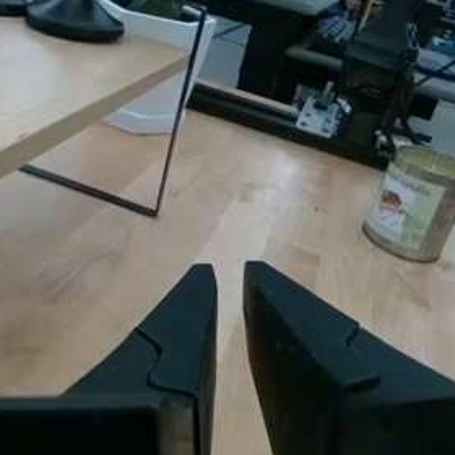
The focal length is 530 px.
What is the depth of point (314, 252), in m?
0.466
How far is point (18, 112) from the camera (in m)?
0.219
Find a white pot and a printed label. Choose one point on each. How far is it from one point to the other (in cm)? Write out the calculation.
White pot: at (145, 117), depth ~ 61.9 cm
Printed label: at (402, 215), depth ~ 48.1 cm
Difference in the image plane ~ 26.6 cm
Depth difference = 61.9 - 48.1 = 13.8 cm
Straight-line distance = sqrt(difference in the image plane**2 + depth difference**2) = sqrt(26.6**2 + 13.8**2) = 30.0 cm
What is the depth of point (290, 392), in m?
0.076
